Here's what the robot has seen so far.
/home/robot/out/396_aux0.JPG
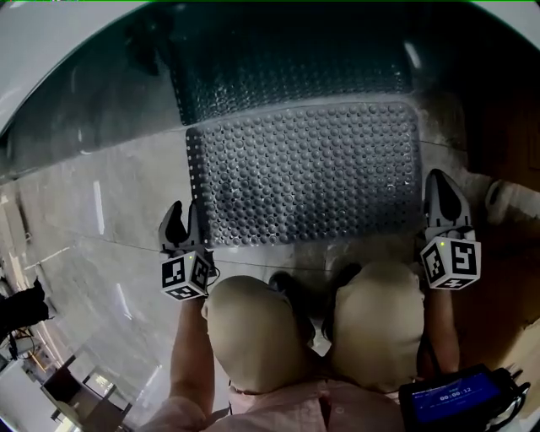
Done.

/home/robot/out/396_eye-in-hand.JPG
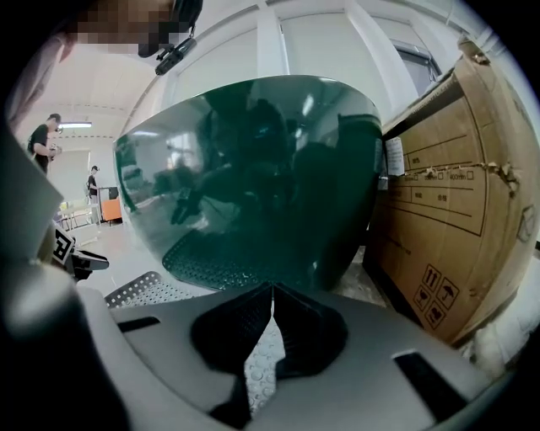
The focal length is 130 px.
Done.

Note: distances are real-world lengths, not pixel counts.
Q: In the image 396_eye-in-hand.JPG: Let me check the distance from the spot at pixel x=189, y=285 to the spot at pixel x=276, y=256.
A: 0.378 meters
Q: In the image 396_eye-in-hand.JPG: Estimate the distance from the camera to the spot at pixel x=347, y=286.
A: 0.381 meters
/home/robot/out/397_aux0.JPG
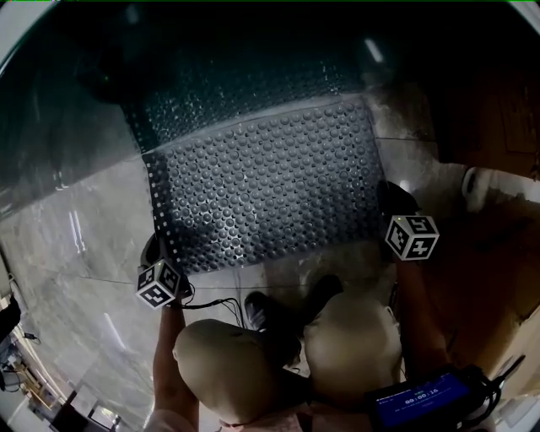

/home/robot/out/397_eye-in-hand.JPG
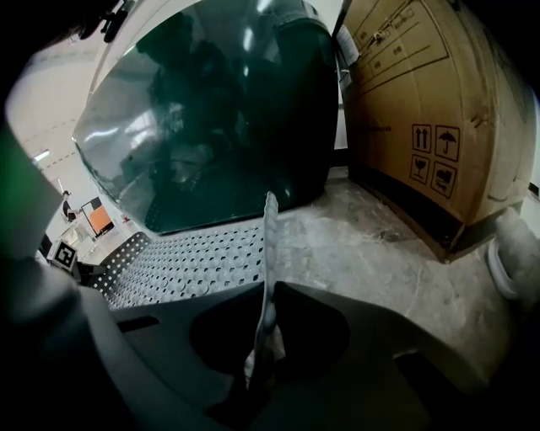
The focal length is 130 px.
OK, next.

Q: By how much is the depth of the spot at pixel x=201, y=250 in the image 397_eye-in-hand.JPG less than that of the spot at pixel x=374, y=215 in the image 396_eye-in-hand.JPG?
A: 0.131 meters
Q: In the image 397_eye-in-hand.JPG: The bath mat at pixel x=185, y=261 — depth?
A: 0.243 meters
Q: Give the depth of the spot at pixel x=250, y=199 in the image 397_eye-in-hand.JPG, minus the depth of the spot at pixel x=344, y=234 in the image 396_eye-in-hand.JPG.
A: 0.055 meters
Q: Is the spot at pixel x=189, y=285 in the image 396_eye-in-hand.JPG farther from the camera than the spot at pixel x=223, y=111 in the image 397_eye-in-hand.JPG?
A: yep
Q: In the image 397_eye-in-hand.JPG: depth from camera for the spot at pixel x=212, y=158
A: 0.254 meters
